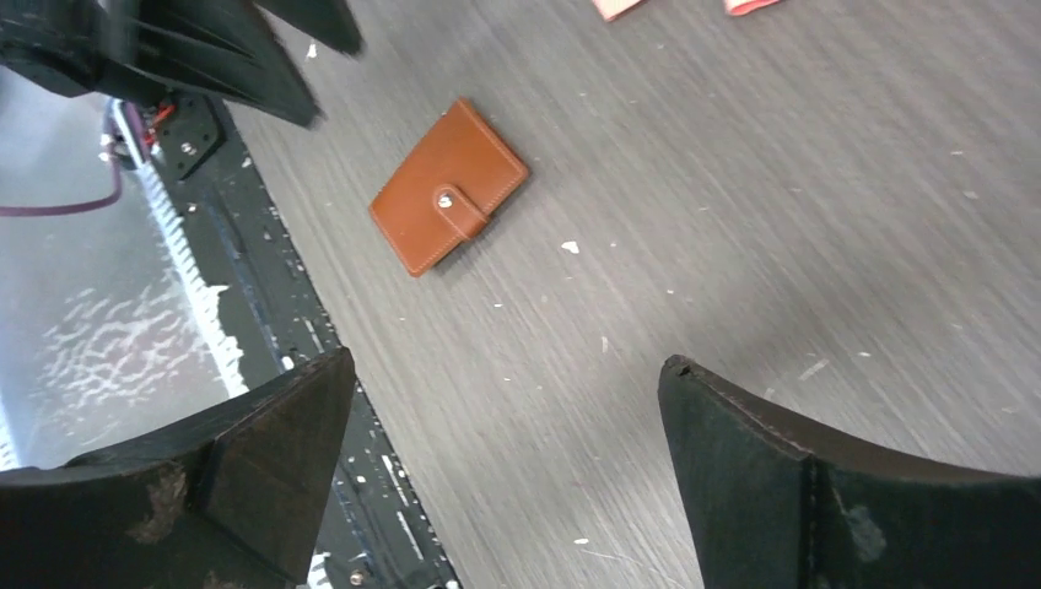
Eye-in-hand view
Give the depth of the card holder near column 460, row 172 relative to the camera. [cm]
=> 35.1 centimetres.
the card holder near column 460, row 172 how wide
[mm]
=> 103 millimetres.
